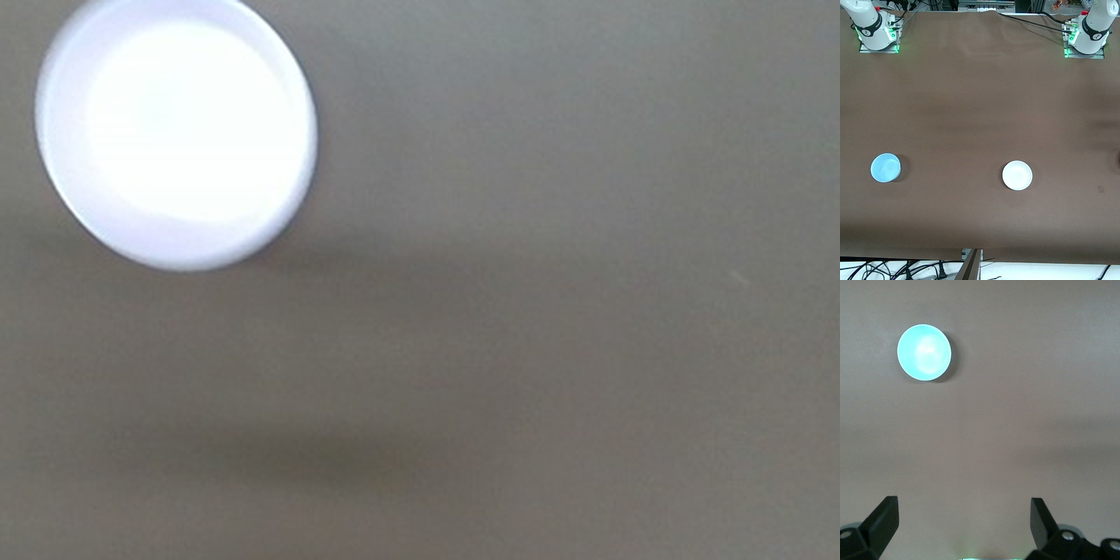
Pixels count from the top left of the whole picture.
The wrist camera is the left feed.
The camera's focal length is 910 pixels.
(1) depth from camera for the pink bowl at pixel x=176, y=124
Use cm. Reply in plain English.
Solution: The pink bowl at pixel x=176, y=124 sits 43.4 centimeters from the camera.
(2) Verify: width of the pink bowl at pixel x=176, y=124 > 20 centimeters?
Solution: No.
